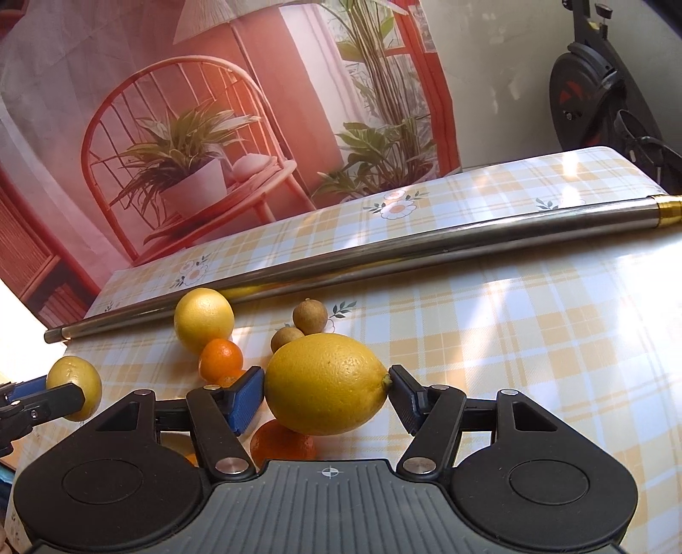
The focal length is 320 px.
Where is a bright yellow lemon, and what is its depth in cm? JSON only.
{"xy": [326, 384], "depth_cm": 11.8}
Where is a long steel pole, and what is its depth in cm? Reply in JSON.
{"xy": [384, 252], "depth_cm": 24.4}
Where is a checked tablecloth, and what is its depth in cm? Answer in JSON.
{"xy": [533, 341], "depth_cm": 17.1}
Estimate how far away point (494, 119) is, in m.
1.013
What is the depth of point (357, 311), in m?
0.249
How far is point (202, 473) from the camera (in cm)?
5.5
